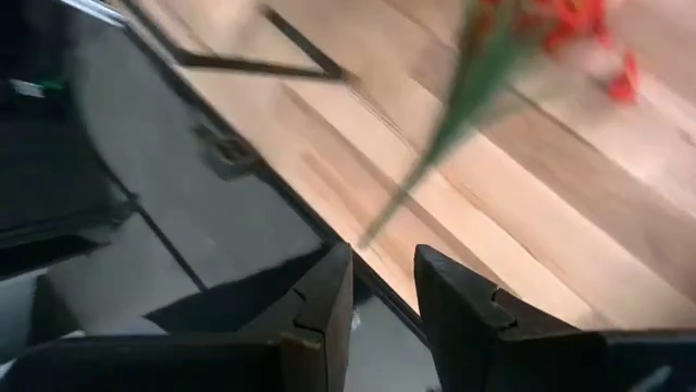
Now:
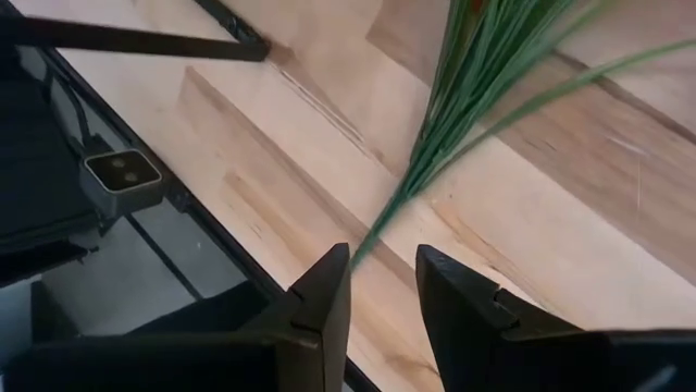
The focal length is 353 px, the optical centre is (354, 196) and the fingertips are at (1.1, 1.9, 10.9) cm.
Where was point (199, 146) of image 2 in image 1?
[284, 135]
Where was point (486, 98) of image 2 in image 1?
[475, 111]
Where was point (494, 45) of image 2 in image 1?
[478, 82]
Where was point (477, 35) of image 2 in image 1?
[466, 74]
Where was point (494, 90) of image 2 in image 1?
[479, 107]
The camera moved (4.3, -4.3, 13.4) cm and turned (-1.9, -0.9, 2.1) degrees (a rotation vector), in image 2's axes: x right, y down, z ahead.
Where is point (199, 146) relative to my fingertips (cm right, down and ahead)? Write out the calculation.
Same point in image 1: (284, 135)
Lens distortion: small
Corrected for the turn = (284, 135) rotated by (1.9, 0.9, -2.1) degrees = (287, 126)
Shift in x = 287 - 199 = 88 px
Pixels from centre = 287 - 354 = -67 px
Depth = (focal length · move right - pixels from centre · move ahead) / shift = (353 · 4.3 - (-67) · 13.4) / 88 = (1517.9 - (-897.8)) / 88 = 2415.7 / 88 = 27.5 cm
Right of the camera ≈ -12.2 cm
Down from the camera ≈ -4.0 cm
Offset = (right, down, depth) - fingertips = (-12.2, -4.0, 27.5) - (1.1, 1.9, 10.9) = (-13.3, -5.9, 16.6) cm
Between the fingers? no
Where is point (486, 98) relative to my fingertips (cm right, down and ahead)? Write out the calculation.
Same point in image 1: (475, 111)
Lens distortion: small
Corrected for the turn = (475, 111) rotated by (1.9, 0.9, -2.1) degrees = (479, 93)
Shift in x = 479 - 486 = -7 px, too small to triangulate
Estimated depth ≈ 15.0 cm
Right of the camera = (x - centre x) · depth / focal length = (486 - 354) · 15.0 / 353 = 5.6 cm
Down from the camera = (y - centre y) · depth / focal length = (98 - 196) · 15.0 / 353 = -4.2 cm
Offset = (right, down, depth) - fingertips = (5.6, -4.2, 15.0) - (1.1, 1.9, 10.9) = (4.5, -6.1, 4.1) cm
Between the fingers? no
